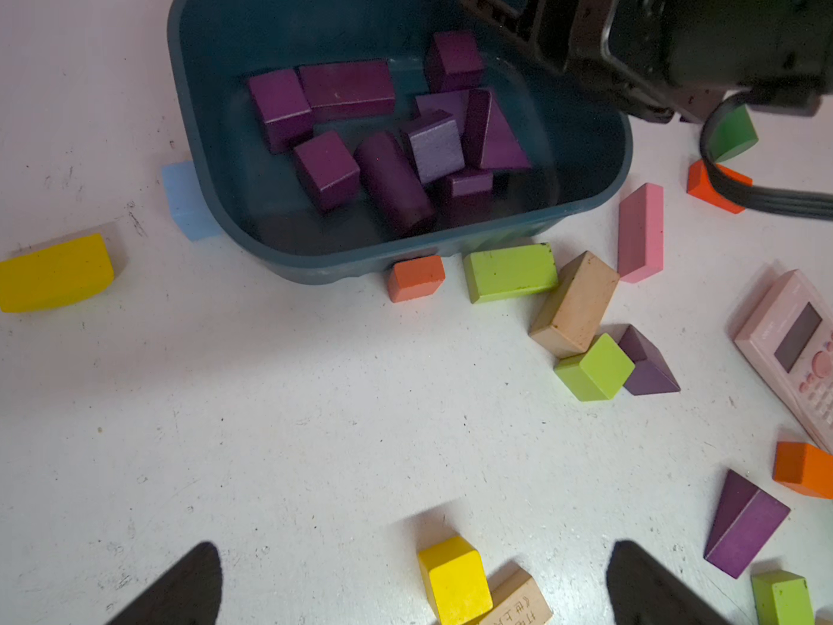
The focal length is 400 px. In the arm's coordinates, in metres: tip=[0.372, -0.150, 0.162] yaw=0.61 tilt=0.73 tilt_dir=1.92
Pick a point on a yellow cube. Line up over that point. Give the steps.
Yellow cube: at (453, 575)
Spot straight below the gripper: (357, 493)
Offset right in the picture ≈ 0.048 m
Offset up in the picture ≈ -0.036 m
Picture right, in the arm's axes = (cos(yaw), sin(yaw)) = (cos(0.61), sin(0.61)) = (0.820, 0.573)
Picture up, in the arm's axes = (-sin(yaw), cos(yaw)) = (-0.573, 0.820)
Move = offset right × picture right + offset up × picture up = 0.048 × (0.820, 0.573) + (-0.036) × (-0.573, 0.820) = (0.060, -0.002) m
Target = tip + move = (0.372, -0.150) + (0.060, -0.002) = (0.432, -0.152) m
Length of the move = √(0.060² + (-0.002)²) = 0.060 m
Lined up before the move (within 0.02 m)? 0.060 ≥ 0.02, so no
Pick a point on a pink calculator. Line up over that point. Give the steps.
Pink calculator: at (790, 340)
Spot straight below the gripper: (357, 493)
Offset right in the picture ≈ 0.318 m
Offset up in the picture ≈ 0.096 m
Picture right, in the arm's axes = (cos(yaw), sin(yaw)) = (cos(0.61), sin(0.61)) = (0.820, 0.573)
Picture up, in the arm's axes = (-sin(yaw), cos(yaw)) = (-0.573, 0.820)
Move = offset right × picture right + offset up × picture up = 0.318 × (0.820, 0.573) + 0.096 × (-0.573, 0.820) = (0.206, 0.261) m
Target = tip + move = (0.372, -0.150) + (0.206, 0.261) = (0.578, 0.111) m
Length of the move = √(0.206² + 0.261²) = 0.333 m
Lined up before the move (within 0.02 m)? 0.333 ≥ 0.02, so no
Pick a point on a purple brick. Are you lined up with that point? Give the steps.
Purple brick: at (282, 109)
Spot straight below the gripper: (357, 493)
Offset right in the picture ≈ -0.052 m
Offset up in the picture ≈ 0.203 m
Picture right, in the arm's axes = (cos(yaw), sin(yaw)) = (cos(0.61), sin(0.61)) = (0.820, 0.573)
Picture up, in the arm's axes = (-sin(yaw), cos(yaw)) = (-0.573, 0.820)
Move = offset right × picture right + offset up × picture up = -0.052 × (0.820, 0.573) + 0.203 × (-0.573, 0.820) = (-0.159, 0.137) m
Target = tip + move = (0.372, -0.150) + (-0.159, 0.137) = (0.213, -0.013) m
Length of the move = √((-0.159)² + 0.137²) = 0.210 m
Lined up (within 0.02 m)? 0.210 ≥ 0.02, so no
